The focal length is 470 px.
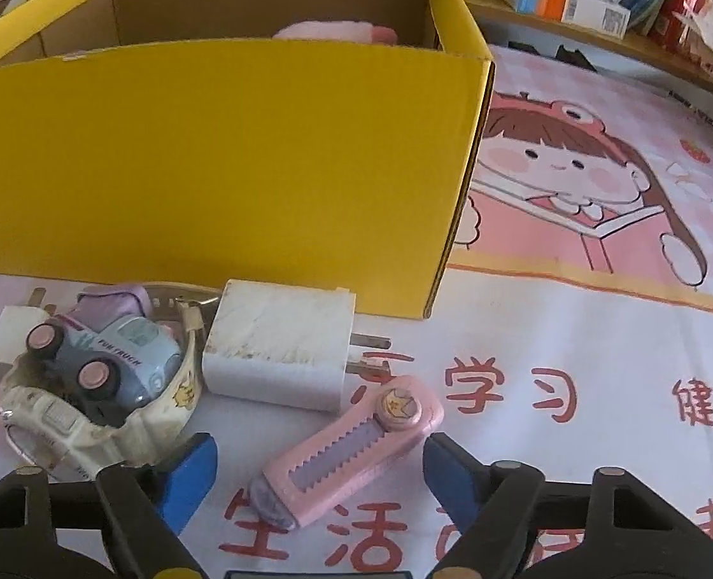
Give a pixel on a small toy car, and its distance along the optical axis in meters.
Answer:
[110,354], 0.137 meters

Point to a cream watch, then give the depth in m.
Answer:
(128, 443), 0.130 m

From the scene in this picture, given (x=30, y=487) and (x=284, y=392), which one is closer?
(x=30, y=487)

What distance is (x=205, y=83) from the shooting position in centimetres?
12.7

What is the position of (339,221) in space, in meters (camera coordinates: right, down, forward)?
(-0.006, -0.024, 0.167)

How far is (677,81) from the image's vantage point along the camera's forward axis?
0.450 meters

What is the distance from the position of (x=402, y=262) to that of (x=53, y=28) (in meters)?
0.256

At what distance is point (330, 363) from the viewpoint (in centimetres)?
16.0

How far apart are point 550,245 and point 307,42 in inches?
7.10

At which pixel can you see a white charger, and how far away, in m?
(279, 354), 0.161 m

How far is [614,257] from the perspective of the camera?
0.247 meters

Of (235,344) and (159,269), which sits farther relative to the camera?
(159,269)

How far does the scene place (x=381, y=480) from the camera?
6.29 inches

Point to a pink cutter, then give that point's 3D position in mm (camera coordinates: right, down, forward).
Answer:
(349, 453), at (-2, 54, 152)

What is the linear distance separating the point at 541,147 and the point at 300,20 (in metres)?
0.190

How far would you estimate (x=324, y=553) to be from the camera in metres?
0.141

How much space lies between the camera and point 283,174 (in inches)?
6.02

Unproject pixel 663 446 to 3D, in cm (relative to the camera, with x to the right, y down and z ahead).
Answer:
(14.0, 6.7, 17.3)

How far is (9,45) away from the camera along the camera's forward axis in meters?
0.184

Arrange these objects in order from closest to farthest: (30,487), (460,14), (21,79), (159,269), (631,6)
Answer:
(30,487), (21,79), (460,14), (159,269), (631,6)

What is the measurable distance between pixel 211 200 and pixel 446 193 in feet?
0.269
